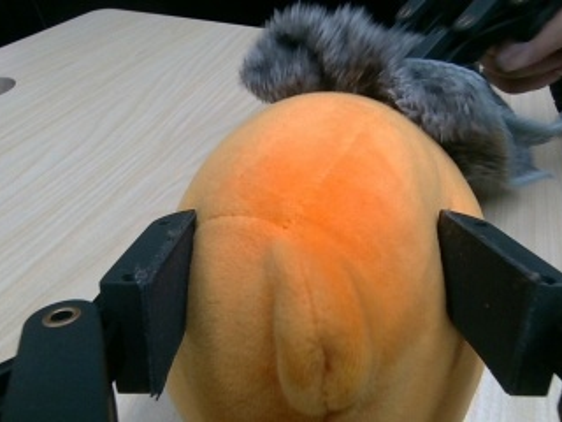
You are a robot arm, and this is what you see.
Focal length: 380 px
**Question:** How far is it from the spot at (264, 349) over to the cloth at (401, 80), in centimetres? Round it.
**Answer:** Just about 13 centimetres.

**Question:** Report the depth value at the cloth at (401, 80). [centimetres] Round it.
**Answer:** 16 centimetres, roughly.

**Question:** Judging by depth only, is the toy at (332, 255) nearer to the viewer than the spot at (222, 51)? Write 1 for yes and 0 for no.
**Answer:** 1

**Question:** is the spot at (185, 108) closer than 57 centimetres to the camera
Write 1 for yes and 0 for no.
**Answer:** 1

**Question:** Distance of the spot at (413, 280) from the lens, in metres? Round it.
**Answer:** 0.08 metres from the camera.

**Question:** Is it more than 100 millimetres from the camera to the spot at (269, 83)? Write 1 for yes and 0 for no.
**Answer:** 1

